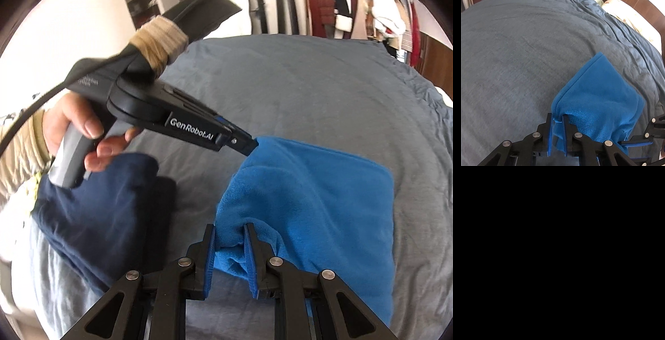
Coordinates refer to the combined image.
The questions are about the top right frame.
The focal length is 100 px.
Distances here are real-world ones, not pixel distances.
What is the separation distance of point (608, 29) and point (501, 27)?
0.492 m

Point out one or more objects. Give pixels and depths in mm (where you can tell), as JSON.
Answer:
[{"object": "bright blue fleece pants", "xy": [598, 98], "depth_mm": 157}, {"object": "grey bedspread", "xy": [502, 54], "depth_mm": 228}, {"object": "wooden headboard", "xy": [642, 0]}]

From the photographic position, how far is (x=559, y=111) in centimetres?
13.1

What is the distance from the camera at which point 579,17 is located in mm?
421

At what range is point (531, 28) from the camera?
30.1 cm

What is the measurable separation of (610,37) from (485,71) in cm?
51.2

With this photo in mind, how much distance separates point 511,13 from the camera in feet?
1.127

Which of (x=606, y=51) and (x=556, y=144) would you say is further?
(x=606, y=51)

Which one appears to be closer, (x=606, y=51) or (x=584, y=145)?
(x=584, y=145)

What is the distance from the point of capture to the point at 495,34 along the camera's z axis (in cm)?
25.9

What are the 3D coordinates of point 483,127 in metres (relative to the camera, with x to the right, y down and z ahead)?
(-0.168, 0.090, 0.141)

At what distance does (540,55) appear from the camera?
251 millimetres

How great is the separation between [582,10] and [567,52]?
0.436m

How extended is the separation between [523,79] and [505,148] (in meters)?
0.174

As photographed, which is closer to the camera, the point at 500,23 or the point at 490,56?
the point at 490,56

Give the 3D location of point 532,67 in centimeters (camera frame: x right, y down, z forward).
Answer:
(-7.3, -3.7, 22.9)

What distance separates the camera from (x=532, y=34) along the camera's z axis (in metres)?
0.287

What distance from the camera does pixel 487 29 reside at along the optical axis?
266mm
